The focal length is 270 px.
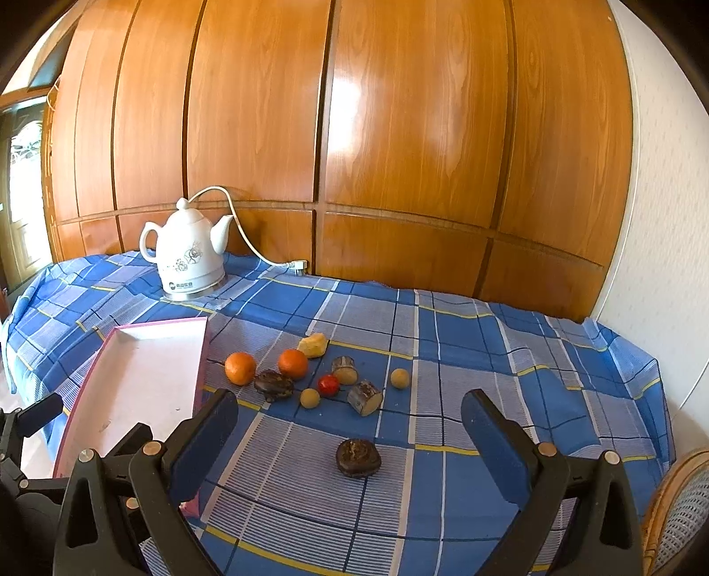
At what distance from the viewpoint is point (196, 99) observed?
457 mm

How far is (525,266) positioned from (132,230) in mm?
1173

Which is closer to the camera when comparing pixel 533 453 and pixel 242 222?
pixel 533 453

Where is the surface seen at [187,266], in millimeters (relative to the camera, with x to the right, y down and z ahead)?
(-313, -83, 459)

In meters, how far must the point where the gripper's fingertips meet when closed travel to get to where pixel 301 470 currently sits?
0.17

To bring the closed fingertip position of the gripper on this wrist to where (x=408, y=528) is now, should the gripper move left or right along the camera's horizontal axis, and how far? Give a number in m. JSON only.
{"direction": "right", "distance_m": 0.054}

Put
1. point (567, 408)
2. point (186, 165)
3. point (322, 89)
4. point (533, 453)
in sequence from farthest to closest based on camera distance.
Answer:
point (186, 165)
point (322, 89)
point (567, 408)
point (533, 453)

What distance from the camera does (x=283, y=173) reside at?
0.54 metres

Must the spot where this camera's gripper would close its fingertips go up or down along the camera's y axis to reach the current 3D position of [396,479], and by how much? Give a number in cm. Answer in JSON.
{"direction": "down", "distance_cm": 13.4}

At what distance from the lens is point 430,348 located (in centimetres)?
42.5

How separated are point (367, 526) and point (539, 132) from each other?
0.71 m

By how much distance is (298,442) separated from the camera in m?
0.27

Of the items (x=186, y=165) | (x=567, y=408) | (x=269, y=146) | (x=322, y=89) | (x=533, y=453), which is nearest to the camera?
(x=533, y=453)

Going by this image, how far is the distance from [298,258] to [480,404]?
59.5cm

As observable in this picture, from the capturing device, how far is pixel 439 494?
215 millimetres

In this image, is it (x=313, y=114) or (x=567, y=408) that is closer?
(x=567, y=408)

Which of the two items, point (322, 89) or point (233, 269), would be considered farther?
point (233, 269)

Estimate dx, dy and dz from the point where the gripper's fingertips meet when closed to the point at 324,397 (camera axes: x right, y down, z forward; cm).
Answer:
(-3.1, 7.3, 19.7)

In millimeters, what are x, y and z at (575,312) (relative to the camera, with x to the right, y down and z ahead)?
(617, 7, 549)

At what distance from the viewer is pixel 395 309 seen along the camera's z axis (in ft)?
1.69

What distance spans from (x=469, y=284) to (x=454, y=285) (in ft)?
0.12

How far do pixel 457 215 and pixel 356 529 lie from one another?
1.845 feet

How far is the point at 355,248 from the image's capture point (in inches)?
23.65

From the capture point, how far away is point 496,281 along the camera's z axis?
0.57 m

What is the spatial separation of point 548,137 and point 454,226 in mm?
320

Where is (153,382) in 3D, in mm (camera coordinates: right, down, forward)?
(-266, 100, 292)

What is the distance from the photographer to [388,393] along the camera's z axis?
341 mm
